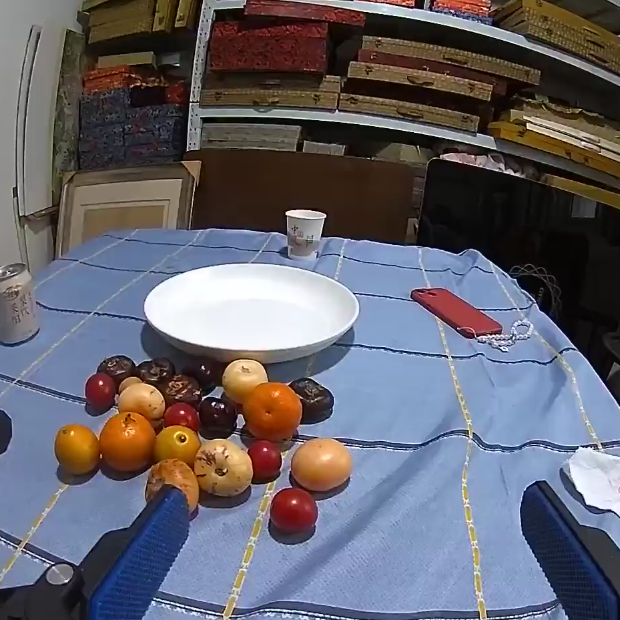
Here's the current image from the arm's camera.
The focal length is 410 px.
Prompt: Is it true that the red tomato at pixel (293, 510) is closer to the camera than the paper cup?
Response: Yes.

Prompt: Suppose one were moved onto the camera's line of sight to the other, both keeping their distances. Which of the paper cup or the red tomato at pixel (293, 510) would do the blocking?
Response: The red tomato.

